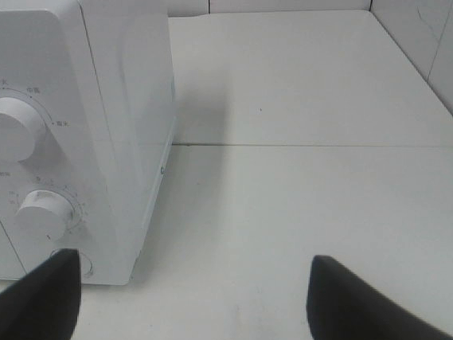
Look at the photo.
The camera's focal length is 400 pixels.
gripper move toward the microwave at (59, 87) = 8.5 centimeters left, 4.2 centimeters up and 15.2 centimeters forward.
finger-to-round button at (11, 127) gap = 18.3 centimeters.
